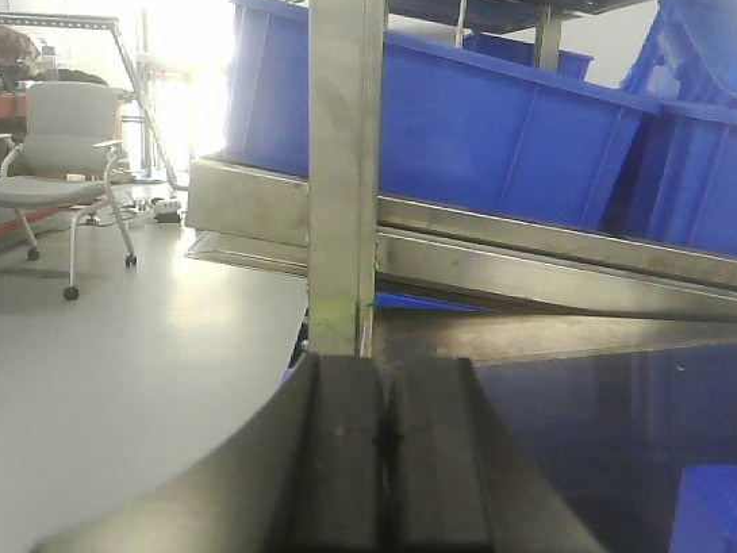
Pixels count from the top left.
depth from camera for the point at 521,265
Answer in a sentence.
It's about 648 millimeters away.
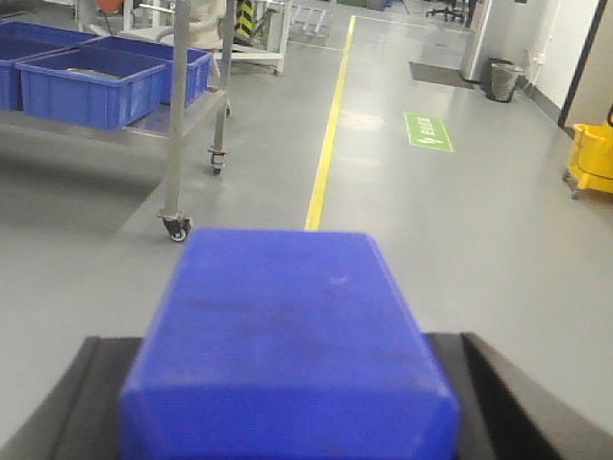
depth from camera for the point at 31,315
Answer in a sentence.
It's about 1617 millimeters away.
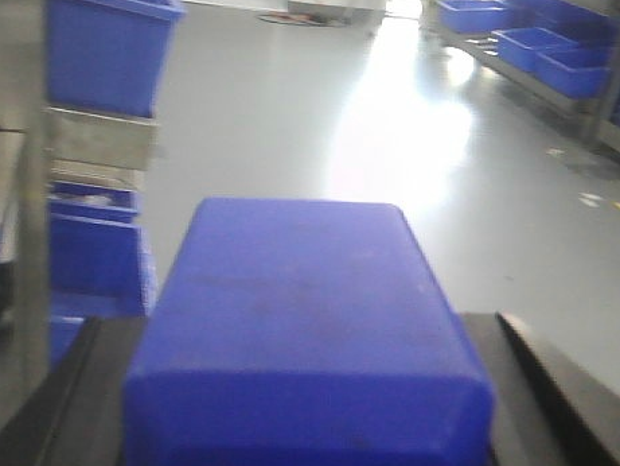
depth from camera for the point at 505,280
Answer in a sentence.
It's about 2116 millimeters away.
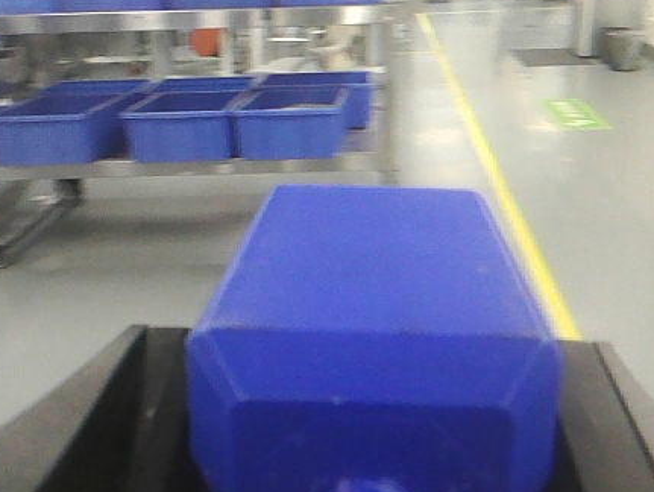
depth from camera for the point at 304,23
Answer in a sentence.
It's about 2296 millimeters away.
